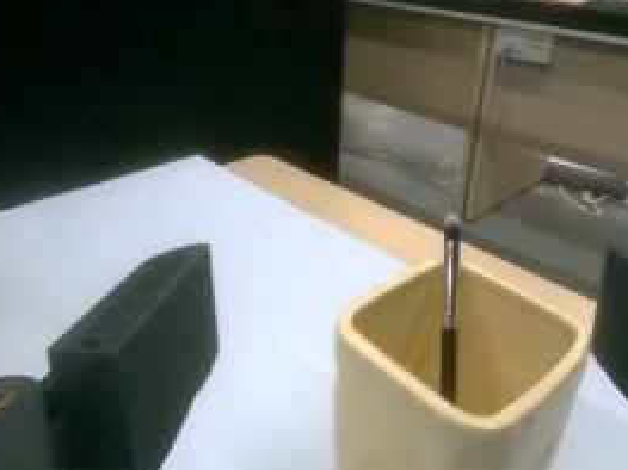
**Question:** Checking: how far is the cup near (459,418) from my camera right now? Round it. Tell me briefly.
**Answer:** Close to 17 centimeters.

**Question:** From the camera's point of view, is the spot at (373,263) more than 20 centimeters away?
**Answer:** yes

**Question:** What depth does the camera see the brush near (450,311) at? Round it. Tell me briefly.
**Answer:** It's about 23 centimeters away.

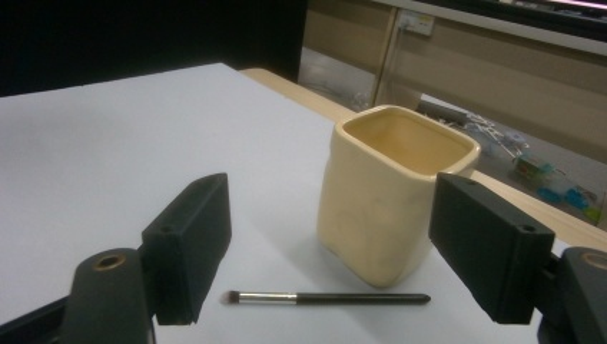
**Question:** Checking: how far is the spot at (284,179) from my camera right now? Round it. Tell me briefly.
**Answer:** Close to 34 centimeters.

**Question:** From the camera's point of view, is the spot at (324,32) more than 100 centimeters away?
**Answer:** yes

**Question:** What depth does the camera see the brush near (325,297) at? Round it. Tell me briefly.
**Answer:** It's about 23 centimeters away.

